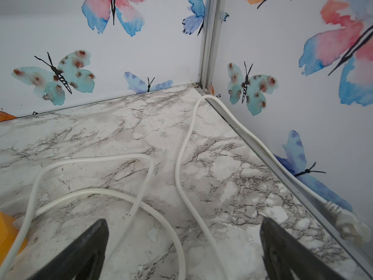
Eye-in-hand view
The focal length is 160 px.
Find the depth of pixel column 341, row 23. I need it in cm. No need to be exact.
23

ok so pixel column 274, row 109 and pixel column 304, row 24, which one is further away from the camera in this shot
pixel column 274, row 109

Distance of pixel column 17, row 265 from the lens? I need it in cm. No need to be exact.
17

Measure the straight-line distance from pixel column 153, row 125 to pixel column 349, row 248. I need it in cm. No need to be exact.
34

